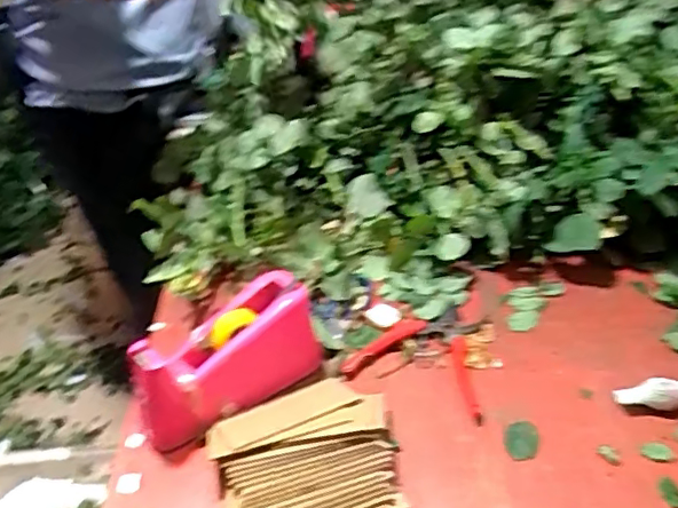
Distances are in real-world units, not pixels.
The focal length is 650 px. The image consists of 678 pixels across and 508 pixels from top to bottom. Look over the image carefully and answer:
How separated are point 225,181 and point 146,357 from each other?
0.377m

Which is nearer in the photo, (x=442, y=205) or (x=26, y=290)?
(x=442, y=205)

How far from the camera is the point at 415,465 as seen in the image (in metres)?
0.629

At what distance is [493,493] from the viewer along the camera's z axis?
59.1cm

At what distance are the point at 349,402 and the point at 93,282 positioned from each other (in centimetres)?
166.9

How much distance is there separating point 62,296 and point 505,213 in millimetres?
1681

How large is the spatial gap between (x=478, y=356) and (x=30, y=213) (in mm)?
1987

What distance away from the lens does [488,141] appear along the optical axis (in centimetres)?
87.9

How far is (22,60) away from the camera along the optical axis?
3.802 ft

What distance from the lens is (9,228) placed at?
224.3 centimetres

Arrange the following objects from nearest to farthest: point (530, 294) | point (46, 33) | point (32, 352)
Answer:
point (530, 294), point (46, 33), point (32, 352)

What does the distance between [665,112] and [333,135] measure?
0.469m

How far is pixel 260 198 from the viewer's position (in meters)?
0.954

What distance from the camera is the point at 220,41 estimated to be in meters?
1.283

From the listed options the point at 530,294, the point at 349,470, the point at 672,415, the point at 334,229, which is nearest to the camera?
the point at 349,470

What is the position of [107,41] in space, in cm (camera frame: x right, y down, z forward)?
(-39.8, -36.6, 112.8)

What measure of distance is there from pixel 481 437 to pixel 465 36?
586 millimetres

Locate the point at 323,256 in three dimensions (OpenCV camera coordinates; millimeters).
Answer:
(-20, 4, 864)

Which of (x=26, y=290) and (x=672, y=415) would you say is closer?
(x=672, y=415)

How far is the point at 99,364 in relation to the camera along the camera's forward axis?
190.0cm

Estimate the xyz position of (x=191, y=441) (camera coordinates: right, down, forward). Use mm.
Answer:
(-150, 191, 666)

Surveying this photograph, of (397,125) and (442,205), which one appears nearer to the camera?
(442,205)

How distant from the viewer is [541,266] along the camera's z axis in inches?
33.35
